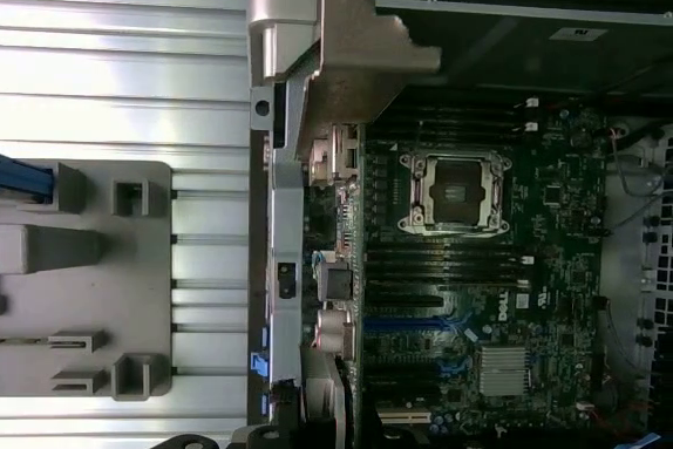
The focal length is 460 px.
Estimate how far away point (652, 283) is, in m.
0.433
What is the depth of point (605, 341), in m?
0.425
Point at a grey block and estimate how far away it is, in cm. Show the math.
Position in the image: (12, 249)
Edges: (39, 226), (39, 270)
Size in pixels = 270 - 226 = 44 px
True size: about 2.6 cm
Depth = focal length * true size / size in pixels = 460 * 2.6 / 44 = 27.2 cm
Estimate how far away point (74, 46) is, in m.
0.393
